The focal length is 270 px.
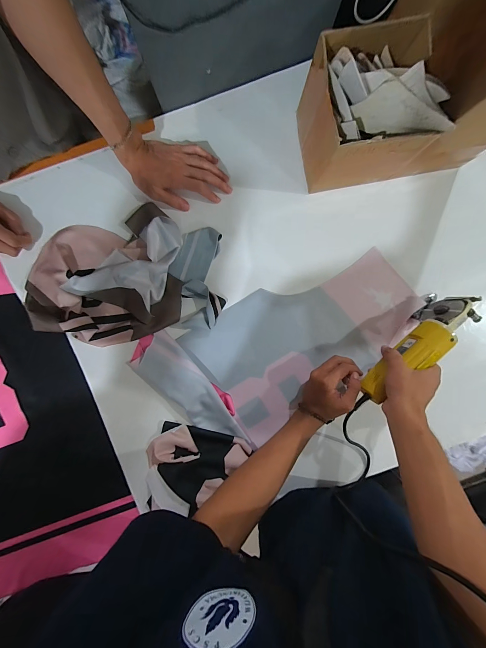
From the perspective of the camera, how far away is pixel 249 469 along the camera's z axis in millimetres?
424

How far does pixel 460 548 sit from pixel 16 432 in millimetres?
719

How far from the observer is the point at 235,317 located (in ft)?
1.694

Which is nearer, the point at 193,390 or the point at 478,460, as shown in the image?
the point at 193,390

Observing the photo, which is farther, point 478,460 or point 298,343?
point 478,460

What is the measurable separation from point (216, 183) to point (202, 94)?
155mm

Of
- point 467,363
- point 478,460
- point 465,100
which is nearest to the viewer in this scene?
point 465,100

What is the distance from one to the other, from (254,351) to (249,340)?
2.4cm

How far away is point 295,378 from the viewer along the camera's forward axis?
1.753 ft

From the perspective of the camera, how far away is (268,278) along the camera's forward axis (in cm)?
52.4

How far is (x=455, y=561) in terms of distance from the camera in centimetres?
29.5

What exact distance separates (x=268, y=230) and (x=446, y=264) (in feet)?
1.189

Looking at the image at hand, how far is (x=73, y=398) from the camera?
24.21 inches

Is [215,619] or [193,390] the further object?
[193,390]

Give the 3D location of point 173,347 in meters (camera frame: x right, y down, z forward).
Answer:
(-0.134, 0.045, 0.517)

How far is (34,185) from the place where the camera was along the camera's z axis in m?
0.491

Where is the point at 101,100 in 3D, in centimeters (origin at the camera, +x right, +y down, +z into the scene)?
(-19.8, -31.1, 36.9)

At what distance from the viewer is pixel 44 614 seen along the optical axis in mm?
441

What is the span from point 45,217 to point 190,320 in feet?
1.099

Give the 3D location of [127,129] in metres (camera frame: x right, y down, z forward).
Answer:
(-0.184, -0.309, 0.422)

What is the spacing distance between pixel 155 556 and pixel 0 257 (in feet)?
2.097

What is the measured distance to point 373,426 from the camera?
53.8cm

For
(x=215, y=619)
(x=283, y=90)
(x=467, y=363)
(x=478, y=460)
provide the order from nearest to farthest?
(x=215, y=619) < (x=283, y=90) < (x=467, y=363) < (x=478, y=460)
